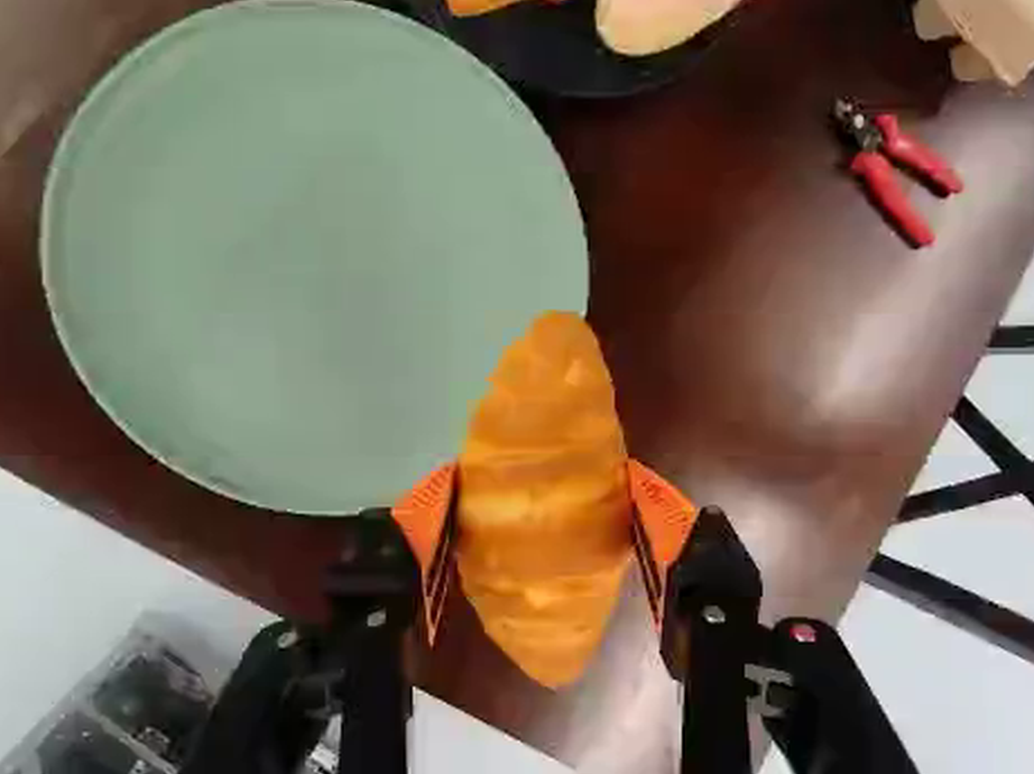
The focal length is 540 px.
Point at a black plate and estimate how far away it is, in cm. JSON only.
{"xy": [537, 43], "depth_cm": 30.8}
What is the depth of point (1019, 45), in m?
0.353
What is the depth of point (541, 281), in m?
0.301
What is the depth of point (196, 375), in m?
0.258
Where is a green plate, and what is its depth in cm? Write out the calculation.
Pixel: (308, 214)
Endpoints: (130, 433), (467, 54)
Apparent span = sqrt((467 - 130)^2 + (433 - 54)^2) = 507 px
Actual span: about 25.1 cm
Distance = focal length * actual span / apparent span = 540 * 25.1 / 507 = 26.7 cm
